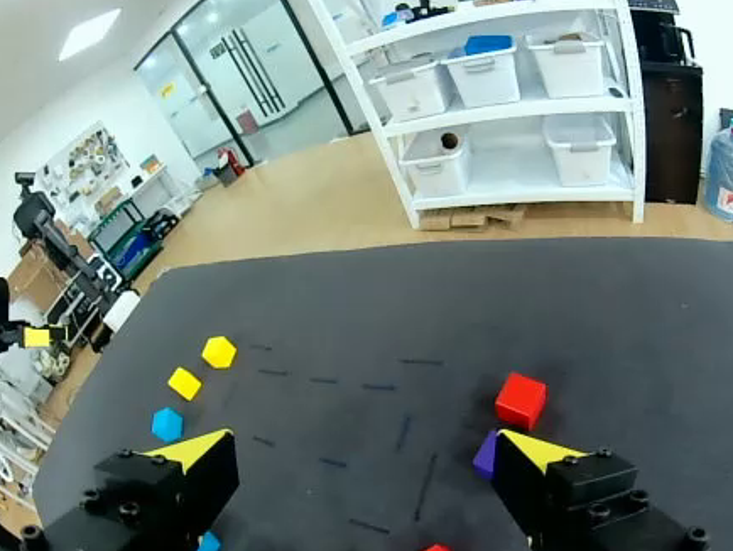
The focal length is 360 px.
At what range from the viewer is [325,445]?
306 mm

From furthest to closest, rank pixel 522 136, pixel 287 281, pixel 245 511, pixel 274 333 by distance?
pixel 522 136, pixel 287 281, pixel 274 333, pixel 245 511

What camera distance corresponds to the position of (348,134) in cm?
333.6

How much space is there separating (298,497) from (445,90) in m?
1.463

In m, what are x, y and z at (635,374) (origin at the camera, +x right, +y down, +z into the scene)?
(0.225, 0.077, 0.228)

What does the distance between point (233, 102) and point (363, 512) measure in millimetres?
4043

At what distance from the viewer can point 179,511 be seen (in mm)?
61

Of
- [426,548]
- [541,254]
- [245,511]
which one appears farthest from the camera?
[541,254]

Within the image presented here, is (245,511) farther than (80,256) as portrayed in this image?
No

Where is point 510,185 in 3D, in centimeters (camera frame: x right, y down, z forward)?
(63.7, -41.6, 147.2)

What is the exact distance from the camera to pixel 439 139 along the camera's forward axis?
5.172 feet

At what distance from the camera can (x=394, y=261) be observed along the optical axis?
18.49 inches

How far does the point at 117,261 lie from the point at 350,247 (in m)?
2.389

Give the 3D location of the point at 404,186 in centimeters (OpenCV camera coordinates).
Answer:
(17.8, -42.5, 166.4)

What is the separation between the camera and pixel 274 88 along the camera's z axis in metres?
3.174

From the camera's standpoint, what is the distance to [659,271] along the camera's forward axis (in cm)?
28.2

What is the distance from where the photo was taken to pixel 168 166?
359.8 centimetres

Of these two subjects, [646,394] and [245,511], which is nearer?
[646,394]

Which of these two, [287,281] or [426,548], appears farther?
[287,281]

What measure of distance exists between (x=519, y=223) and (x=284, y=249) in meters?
1.355

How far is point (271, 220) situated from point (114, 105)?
2.766 metres

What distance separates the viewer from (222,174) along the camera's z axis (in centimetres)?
369.2

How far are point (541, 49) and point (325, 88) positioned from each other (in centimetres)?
250.0
